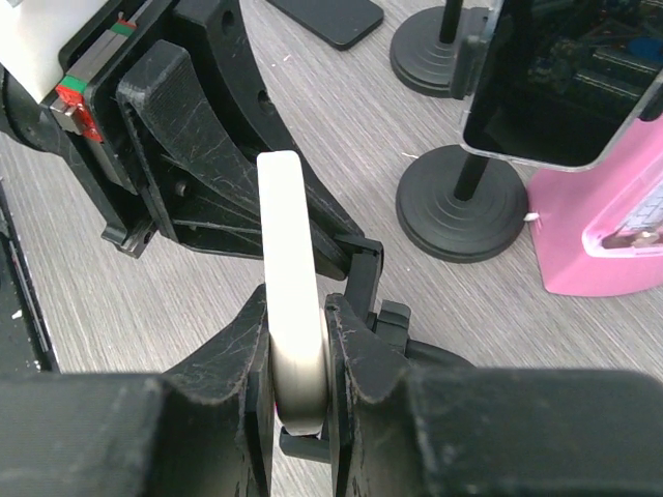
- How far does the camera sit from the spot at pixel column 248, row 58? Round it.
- 6 inches
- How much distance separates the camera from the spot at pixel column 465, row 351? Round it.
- 14 inches
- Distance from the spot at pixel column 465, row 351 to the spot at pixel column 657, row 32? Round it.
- 10 inches
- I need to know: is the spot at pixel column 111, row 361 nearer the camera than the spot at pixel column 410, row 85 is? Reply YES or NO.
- YES
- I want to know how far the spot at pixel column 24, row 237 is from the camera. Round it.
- 17 inches
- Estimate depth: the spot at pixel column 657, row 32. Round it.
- 7 inches
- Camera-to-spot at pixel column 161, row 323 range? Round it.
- 15 inches
